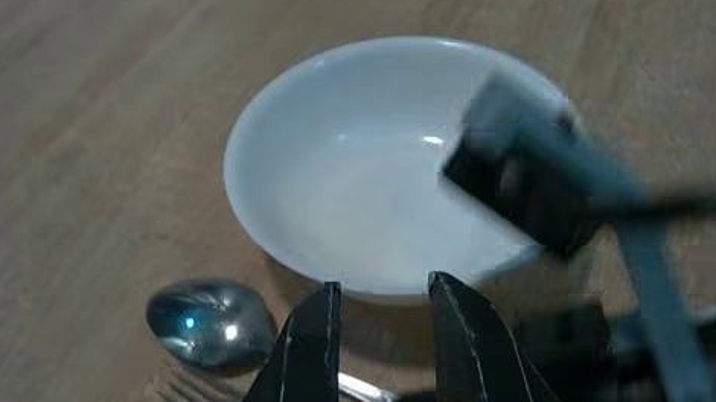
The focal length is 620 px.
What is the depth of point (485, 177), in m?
0.156
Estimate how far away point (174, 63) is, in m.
0.409
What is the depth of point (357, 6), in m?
0.434
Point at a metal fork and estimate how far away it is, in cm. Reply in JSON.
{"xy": [200, 396], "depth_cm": 25.1}
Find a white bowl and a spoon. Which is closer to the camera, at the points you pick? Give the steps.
White bowl: at (340, 148), depth: about 31.7 cm
Spoon: at (214, 323), depth: about 26.4 cm
Depths: 26.4 < 31.7
Answer: spoon
